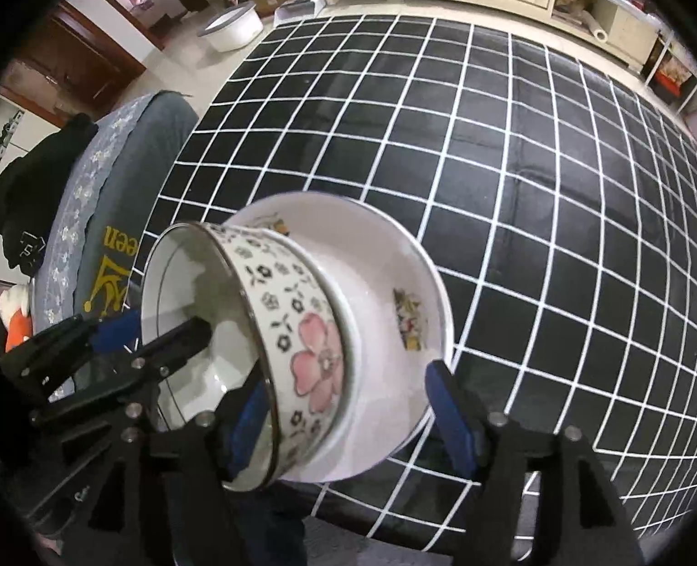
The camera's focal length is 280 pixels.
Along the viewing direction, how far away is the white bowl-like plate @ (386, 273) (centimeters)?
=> About 14.3 centimetres
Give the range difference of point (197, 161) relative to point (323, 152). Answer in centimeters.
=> About 3.8 centimetres
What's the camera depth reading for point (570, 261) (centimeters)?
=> About 15.0 centimetres
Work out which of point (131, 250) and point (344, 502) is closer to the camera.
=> Point (344, 502)
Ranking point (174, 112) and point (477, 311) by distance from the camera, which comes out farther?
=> Point (174, 112)
